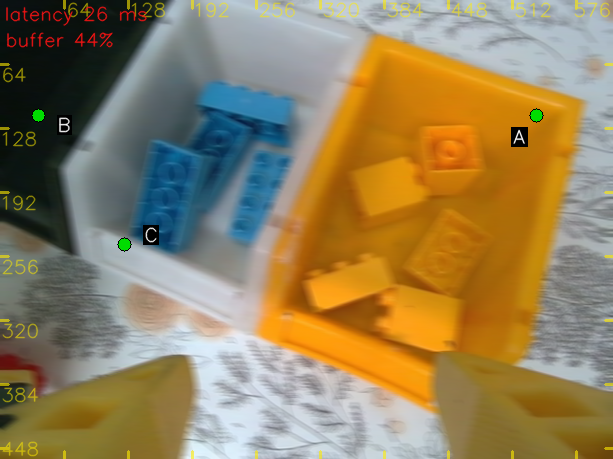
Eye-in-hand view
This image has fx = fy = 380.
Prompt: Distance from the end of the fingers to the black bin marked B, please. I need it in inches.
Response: ~12.4 inches

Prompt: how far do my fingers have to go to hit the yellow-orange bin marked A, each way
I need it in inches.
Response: right: 4.9 inches / up: 1.7 inches / forward: 5.5 inches

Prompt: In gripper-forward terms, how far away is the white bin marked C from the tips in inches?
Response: ~4.8 inches

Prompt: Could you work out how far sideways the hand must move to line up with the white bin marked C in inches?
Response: left: 4.2 inches

